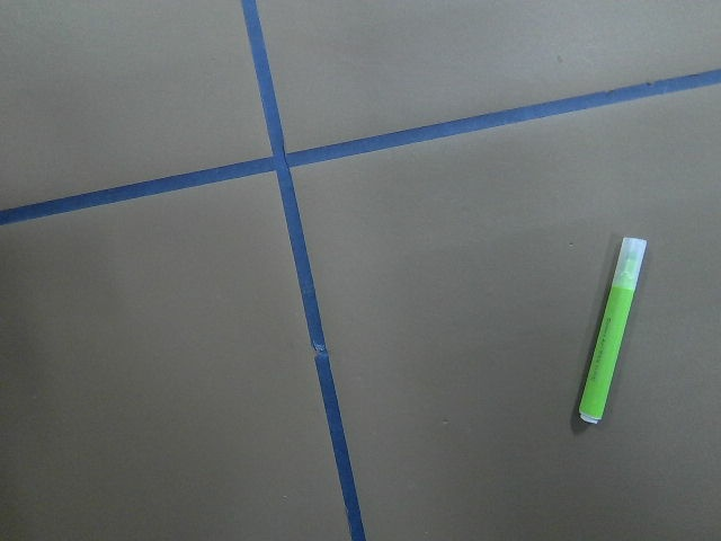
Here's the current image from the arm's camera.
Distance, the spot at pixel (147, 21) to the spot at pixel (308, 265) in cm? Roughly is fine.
20 centimetres
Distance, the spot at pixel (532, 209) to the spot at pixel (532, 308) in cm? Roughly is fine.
7 centimetres
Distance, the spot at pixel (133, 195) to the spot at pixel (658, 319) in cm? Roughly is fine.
38 centimetres
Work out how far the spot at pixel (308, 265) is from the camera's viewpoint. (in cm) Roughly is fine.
37 centimetres
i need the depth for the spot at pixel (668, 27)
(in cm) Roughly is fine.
37 centimetres
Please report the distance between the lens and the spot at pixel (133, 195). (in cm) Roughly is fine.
37 centimetres
